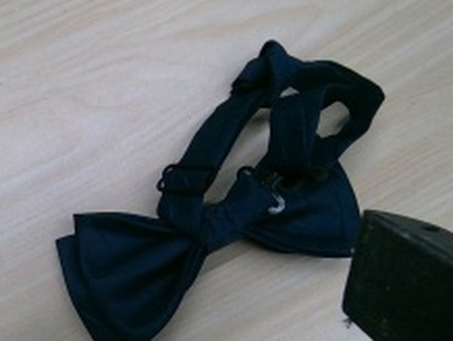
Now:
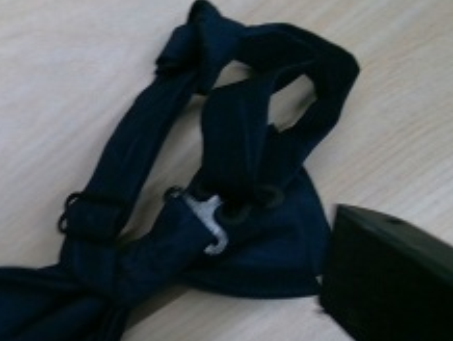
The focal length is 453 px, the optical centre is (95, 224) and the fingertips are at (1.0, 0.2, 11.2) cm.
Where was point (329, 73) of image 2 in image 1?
[361, 101]
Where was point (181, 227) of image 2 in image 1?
[251, 193]
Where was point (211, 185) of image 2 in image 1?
[274, 166]
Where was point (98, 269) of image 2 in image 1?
[189, 215]
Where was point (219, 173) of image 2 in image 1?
[281, 155]
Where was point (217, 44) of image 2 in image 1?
[281, 71]
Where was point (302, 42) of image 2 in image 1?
[343, 76]
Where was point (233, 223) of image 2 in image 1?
[290, 191]
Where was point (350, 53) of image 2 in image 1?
[379, 86]
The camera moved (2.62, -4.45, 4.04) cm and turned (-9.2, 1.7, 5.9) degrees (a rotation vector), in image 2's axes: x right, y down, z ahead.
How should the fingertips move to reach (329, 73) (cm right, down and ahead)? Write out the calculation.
Same point in image 1: (361, 101)
Lens distortion: small
With the camera's turn undone = (361, 101) rotated by (9.2, -1.7, -5.9) degrees = (341, -6)
Disparity in y = -6 - 73 = -79 px
Pixels from centre = -6 - 224 = -230 px
Depth = (focal length * move down - pixels from centre * move ahead) / disparity = (453 * (-4.45) - (-230) * 4.04) / (-79) = (-2015.85 - (-929.2)) / (-79) = -1086.65 / (-79) = 13.8 cm
Right of the camera = (x - centre x) * depth / focal length = (329 - 95) * 13.8 / 453 = 7.1 cm
Down from the camera = (y - centre y) * depth / focal length = (73 - 224) * 13.8 / 453 = -4.6 cm
From the fingertips = (right, down, depth) - fingertips = (7.1, -4.6, 13.8) - (1.0, 0.2, 11.2) = (6.1, -4.8, 2.6) cm
Between the fingers? no
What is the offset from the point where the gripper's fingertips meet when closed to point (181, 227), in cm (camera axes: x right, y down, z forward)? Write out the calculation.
Same point in image 1: (251, 193)
Lens distortion: small
With the camera's turn undone = (251, 193) rotated by (9.2, -1.7, -5.9) degrees = (232, 104)
Disparity in y = 104 - 227 = -123 px
Pixels from centre = 104 - 224 = -120 px
Depth = (focal length * move down - pixels from centre * move ahead) / disparity = (453 * (-4.45) - (-120) * 4.04) / (-123) = (-2015.85 - (-484.8)) / (-123) = -1531.05 / (-123) = 12.4 cm
Right of the camera = (x - centre x) * depth / focal length = (181 - 95) * 12.4 / 453 = 2.4 cm
Down from the camera = (y - centre y) * depth / focal length = (227 - 224) * 12.4 / 453 = 0.1 cm
From the fingertips = (right, down, depth) - fingertips = (2.4, 0.1, 12.4) - (1.0, 0.2, 11.2) = (1.4, -0.1, 1.2) cm
Between the fingers? maybe
